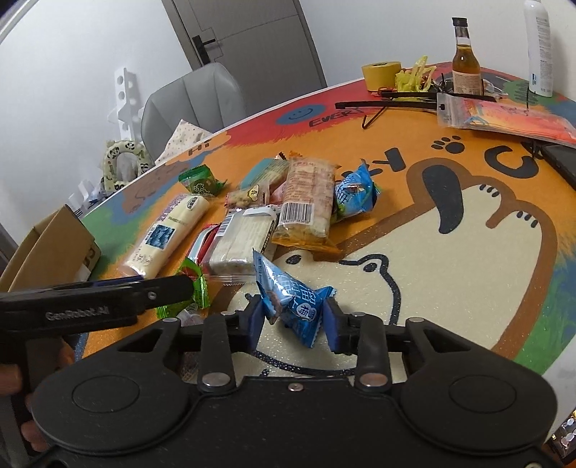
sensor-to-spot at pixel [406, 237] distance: 193 mm.
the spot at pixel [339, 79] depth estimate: 1550 mm.
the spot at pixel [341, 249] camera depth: 206 mm.
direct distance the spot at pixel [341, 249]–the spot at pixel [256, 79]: 1906 mm.
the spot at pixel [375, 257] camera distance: 190 mm.
